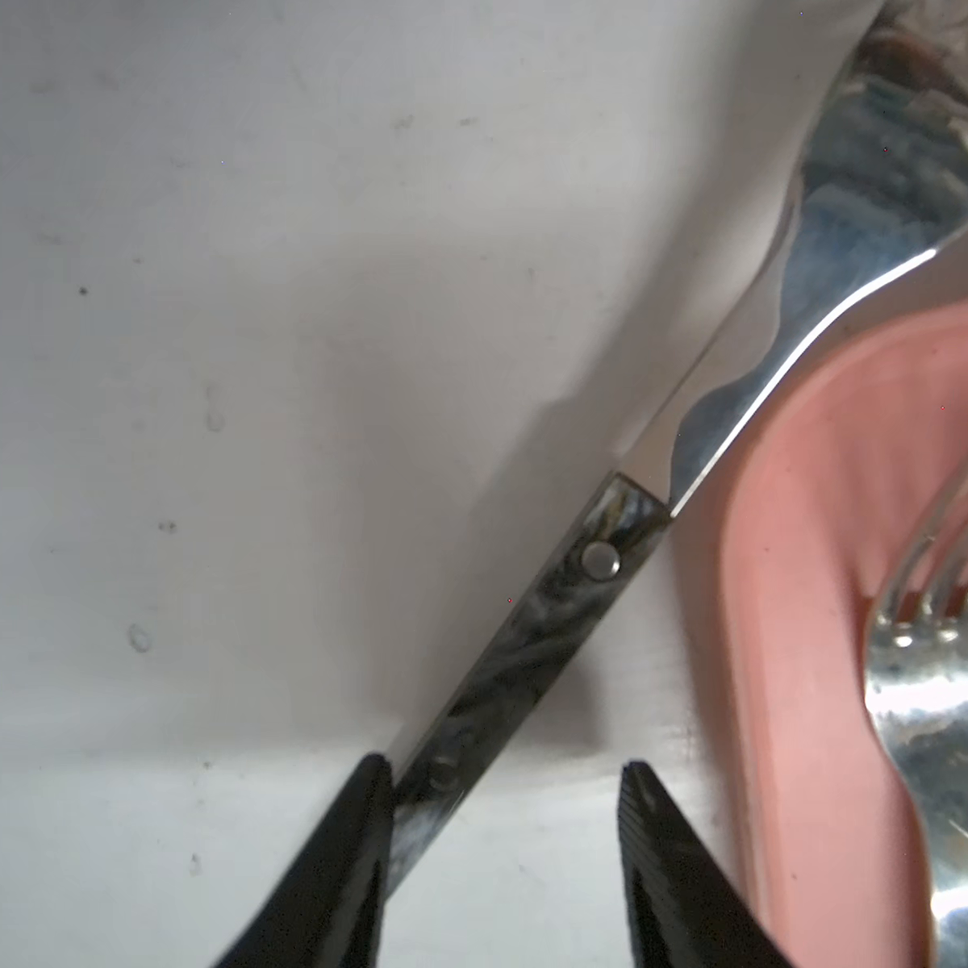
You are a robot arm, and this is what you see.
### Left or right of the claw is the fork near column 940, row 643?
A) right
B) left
A

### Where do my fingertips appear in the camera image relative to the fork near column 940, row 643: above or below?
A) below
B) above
A

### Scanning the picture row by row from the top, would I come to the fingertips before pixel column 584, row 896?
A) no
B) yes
B

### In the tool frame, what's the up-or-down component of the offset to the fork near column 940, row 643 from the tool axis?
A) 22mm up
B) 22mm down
A

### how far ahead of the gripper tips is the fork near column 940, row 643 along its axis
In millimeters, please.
8mm

